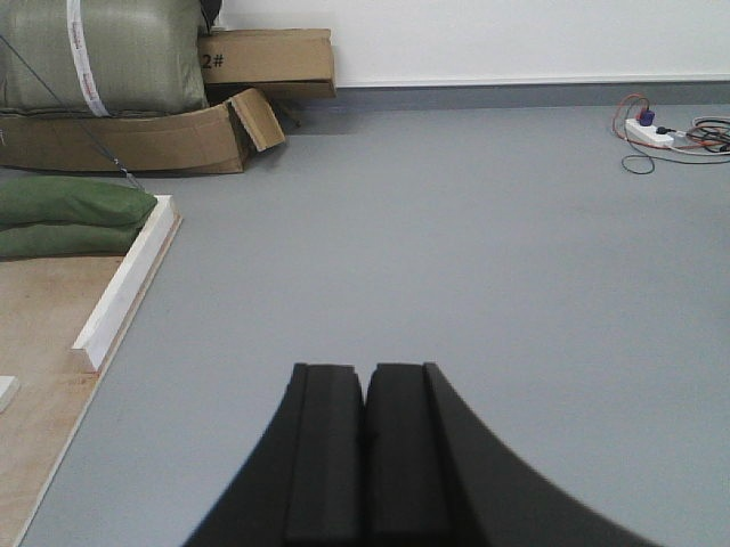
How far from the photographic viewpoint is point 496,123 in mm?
2401

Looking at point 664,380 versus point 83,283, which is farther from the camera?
point 83,283

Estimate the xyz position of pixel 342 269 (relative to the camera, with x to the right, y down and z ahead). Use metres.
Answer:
(-0.065, 0.044, 1.617)

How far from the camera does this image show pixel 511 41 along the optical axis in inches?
93.02

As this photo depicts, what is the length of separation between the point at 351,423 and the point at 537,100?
2616 millimetres

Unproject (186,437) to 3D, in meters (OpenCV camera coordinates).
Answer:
(-0.370, 0.380, 1.174)

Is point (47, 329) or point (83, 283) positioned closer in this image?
point (47, 329)

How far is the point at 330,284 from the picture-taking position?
5.124ft

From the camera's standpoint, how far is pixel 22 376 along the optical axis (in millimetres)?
1303

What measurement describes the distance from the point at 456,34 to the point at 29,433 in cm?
204.1

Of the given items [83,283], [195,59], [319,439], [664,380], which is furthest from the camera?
[195,59]

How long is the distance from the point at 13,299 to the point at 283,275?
0.72m

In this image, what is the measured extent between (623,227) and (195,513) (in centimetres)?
143.3

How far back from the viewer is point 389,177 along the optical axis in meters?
2.04

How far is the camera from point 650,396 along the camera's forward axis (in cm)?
123.0

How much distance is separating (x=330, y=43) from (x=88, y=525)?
69.25 inches

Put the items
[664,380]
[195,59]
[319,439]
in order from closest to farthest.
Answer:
[319,439] → [664,380] → [195,59]

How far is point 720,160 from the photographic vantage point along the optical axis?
2098 mm

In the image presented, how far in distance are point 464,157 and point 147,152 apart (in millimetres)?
1159

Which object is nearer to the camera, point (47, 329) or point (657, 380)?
point (657, 380)

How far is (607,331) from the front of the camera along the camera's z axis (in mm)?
1392

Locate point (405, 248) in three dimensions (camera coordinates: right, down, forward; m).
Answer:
(0.121, -0.016, 1.691)

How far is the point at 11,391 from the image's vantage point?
1.25 metres
